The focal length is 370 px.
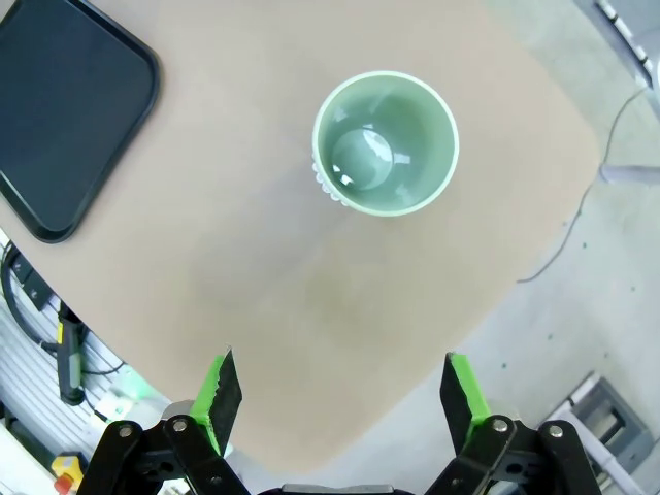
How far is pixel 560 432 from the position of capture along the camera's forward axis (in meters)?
0.083

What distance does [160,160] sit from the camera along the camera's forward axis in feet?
1.186

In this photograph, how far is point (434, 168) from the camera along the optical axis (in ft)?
0.791

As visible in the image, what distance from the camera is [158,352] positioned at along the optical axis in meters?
0.406

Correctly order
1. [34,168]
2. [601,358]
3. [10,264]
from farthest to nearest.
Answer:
[601,358]
[10,264]
[34,168]

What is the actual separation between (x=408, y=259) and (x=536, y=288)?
1.217 m

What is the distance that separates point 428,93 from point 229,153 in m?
0.226

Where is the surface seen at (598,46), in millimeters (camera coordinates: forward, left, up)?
(1120, -1155, 912)

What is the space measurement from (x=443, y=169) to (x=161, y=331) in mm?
351

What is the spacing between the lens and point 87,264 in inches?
15.07

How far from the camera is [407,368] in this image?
0.414 meters

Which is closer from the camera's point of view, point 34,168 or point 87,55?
point 87,55

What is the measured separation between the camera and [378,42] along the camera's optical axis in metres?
0.340

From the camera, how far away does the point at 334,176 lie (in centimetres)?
36.9

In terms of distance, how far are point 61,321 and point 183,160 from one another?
0.389m

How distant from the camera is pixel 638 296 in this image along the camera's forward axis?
53.71 inches

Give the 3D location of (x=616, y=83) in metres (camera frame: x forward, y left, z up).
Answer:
(1.151, -1.243, 0.764)

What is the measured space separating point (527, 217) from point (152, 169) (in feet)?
1.363

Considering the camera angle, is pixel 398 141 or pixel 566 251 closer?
pixel 398 141

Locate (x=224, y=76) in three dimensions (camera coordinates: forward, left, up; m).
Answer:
(0.345, 0.110, 0.188)

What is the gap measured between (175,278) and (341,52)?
0.299 meters

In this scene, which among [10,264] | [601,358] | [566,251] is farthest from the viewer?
[601,358]
